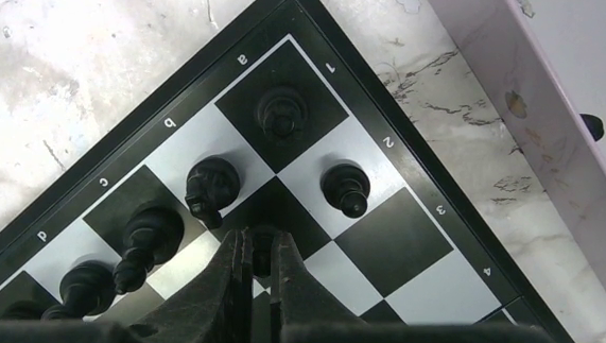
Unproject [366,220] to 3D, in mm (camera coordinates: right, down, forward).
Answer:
(22, 17, 164)

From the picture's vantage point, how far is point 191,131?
152 millimetres

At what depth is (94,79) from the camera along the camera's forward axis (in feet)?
0.53

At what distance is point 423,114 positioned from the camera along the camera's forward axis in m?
0.17

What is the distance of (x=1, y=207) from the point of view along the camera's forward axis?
0.568ft

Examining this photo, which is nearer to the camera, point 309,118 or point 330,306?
point 330,306

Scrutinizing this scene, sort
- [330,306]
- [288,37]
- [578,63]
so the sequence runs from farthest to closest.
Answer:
[578,63] → [288,37] → [330,306]

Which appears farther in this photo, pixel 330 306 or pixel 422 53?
pixel 422 53

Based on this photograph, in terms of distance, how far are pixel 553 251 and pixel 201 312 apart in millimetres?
161

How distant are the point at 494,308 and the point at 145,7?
168mm

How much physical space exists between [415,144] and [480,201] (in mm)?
44

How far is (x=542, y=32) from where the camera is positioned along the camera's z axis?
0.16 metres

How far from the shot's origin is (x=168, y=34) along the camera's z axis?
15.9 cm

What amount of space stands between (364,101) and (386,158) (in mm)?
21

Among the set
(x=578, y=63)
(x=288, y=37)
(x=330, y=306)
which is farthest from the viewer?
(x=578, y=63)

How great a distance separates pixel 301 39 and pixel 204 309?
9.3 centimetres

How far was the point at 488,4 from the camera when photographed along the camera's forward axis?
12.3 centimetres

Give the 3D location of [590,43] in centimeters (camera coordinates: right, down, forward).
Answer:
(9.9, -4.4, 16.4)

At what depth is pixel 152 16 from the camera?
0.16m

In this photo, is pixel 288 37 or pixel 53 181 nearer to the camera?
pixel 288 37

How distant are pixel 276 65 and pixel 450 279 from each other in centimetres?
10.1

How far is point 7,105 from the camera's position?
16.2cm

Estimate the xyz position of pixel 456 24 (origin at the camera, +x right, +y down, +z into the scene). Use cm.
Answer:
(4.9, -4.7, 15.0)
